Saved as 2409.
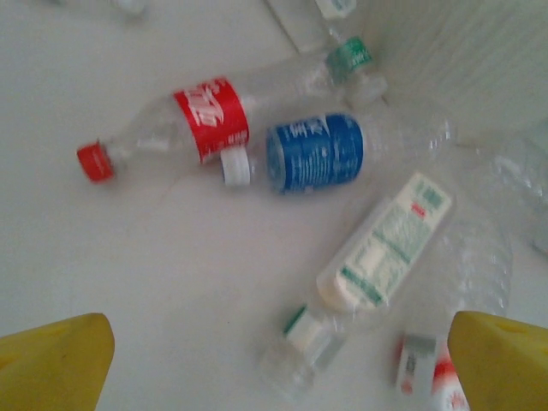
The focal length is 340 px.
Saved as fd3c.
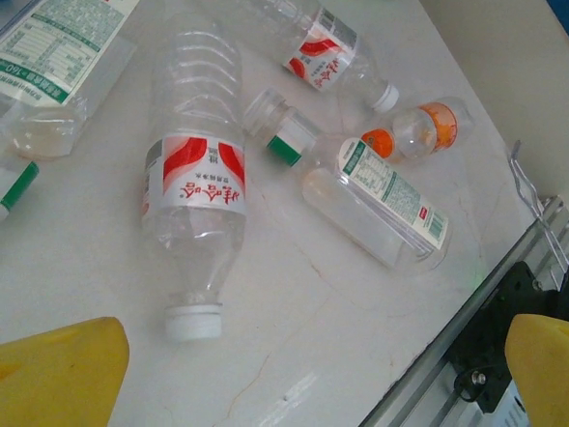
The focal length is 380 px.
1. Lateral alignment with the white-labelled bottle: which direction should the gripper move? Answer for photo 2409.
right
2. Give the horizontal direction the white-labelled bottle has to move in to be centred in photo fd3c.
right
